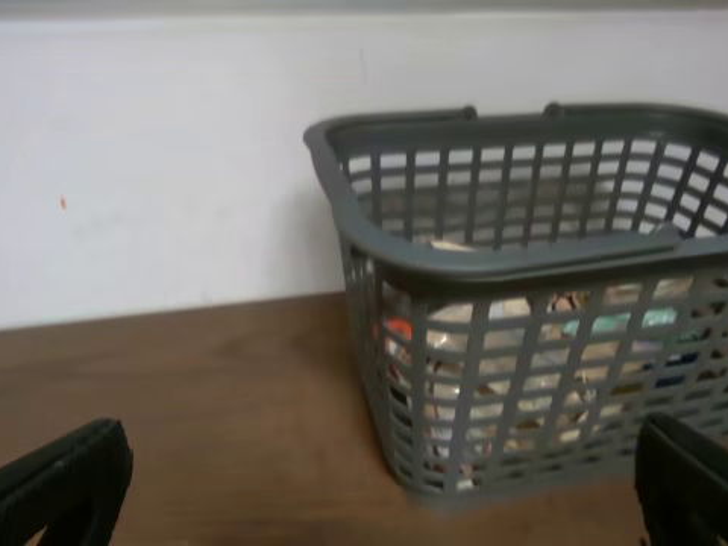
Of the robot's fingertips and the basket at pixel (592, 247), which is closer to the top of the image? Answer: the basket at pixel (592, 247)
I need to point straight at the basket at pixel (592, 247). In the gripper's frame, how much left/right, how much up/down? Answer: 11.9 centimetres to the right and 2.7 centimetres down
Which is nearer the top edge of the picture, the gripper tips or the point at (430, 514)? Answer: the gripper tips
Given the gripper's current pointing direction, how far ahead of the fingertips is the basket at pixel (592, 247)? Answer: 16.2 centimetres
